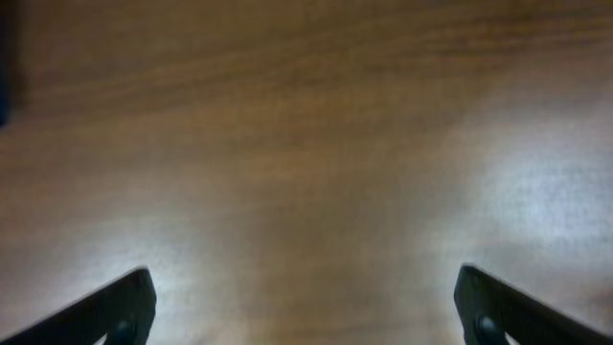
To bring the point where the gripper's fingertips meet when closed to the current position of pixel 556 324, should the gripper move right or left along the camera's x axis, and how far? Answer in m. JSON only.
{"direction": "right", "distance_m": 0.050}

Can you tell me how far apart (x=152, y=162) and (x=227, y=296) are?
0.492ft

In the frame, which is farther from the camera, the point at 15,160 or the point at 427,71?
the point at 15,160

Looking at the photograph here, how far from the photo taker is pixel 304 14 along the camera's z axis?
0.239 m

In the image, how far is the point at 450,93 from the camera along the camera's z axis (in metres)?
0.255

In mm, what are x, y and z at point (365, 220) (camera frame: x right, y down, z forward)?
(53, 44, 288)

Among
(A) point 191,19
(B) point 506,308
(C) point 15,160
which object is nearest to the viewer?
(B) point 506,308

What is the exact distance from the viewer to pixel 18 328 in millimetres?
323

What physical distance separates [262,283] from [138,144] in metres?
0.173

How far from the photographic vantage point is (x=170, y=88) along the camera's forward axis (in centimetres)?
25.5

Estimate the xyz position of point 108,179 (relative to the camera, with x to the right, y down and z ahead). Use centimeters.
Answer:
(-17.9, 0.6, 27.6)

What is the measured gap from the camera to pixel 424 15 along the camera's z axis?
9.40 inches

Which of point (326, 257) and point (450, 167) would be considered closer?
point (450, 167)

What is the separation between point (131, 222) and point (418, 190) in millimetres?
265

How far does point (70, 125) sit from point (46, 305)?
19.5 centimetres

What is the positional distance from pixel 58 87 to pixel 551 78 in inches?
15.95

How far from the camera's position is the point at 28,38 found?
9.61 inches

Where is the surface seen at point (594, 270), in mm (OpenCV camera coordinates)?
(282, 96, 303)

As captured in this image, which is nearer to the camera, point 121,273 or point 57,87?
point 57,87

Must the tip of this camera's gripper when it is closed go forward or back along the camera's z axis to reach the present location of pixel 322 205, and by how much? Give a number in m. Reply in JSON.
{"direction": "forward", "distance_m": 0.188}

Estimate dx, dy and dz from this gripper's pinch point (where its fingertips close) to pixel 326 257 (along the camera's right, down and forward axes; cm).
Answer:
(1.8, 4.7, 20.4)

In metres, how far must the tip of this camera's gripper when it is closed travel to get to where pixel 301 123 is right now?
0.184

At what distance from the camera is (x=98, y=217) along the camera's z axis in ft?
0.941

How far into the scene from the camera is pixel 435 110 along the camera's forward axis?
0.259 metres

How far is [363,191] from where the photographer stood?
28.0 centimetres

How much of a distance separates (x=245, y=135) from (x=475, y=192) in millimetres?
211

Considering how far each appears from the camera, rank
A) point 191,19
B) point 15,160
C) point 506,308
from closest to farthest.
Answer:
point 506,308
point 191,19
point 15,160
